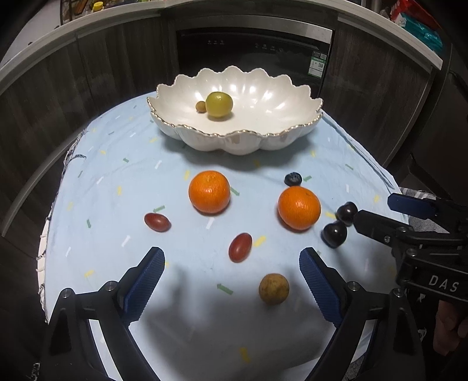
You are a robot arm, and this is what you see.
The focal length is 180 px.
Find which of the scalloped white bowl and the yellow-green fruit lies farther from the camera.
yellow-green fruit

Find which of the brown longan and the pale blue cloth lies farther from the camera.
pale blue cloth

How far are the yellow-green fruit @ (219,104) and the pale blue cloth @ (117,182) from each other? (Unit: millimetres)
197

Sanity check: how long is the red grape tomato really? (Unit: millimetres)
29

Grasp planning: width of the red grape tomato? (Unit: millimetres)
20

